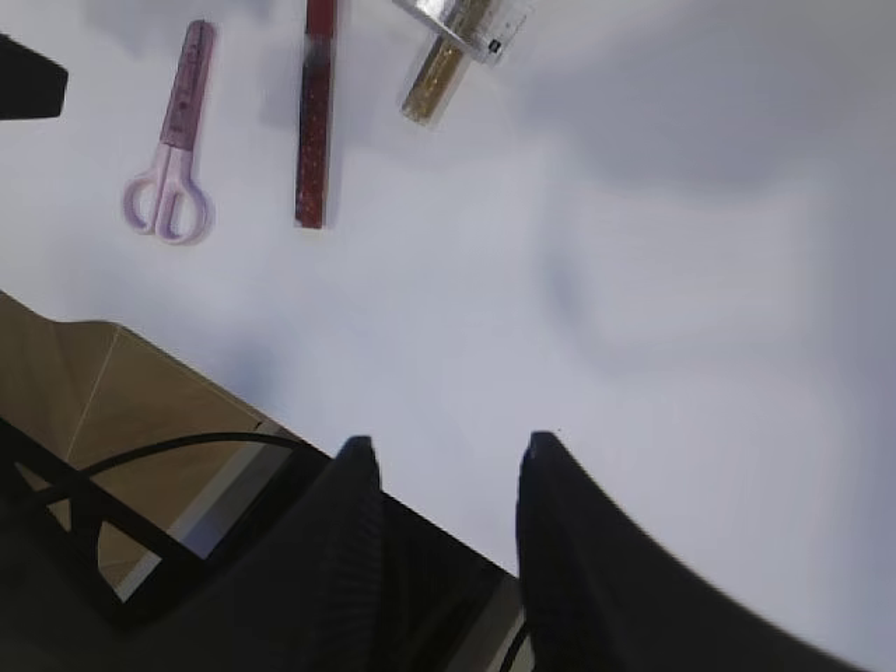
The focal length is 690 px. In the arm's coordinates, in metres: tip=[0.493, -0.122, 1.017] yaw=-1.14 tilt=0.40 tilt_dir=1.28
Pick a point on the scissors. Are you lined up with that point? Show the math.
Scissors: pixel (175, 140)
Going straight down, the gripper lands at: (574, 287)
Gap right in the picture ≈ -0.223 m
Gap up in the picture ≈ 0.074 m
Picture right, in the arm's axes = (cos(yaw), sin(yaw)) = (cos(-1.14), sin(-1.14)) = (0.418, -0.909)
Picture up, in the arm's axes = (-sin(yaw), cos(yaw)) = (0.909, 0.418)
Move = gap right × picture right + gap up × picture up = -0.223 × (0.418, -0.909) + 0.074 × (0.909, 0.418) = (-0.026, 0.234) m
New position = tip + move = (0.493, -0.122) + (-0.026, 0.234) = (0.467, 0.112) m
Length of the move = √((-0.026)² + 0.234²) = 0.235 m
Lined up (within 0.02 m)? 0.235 ≥ 0.02, so no
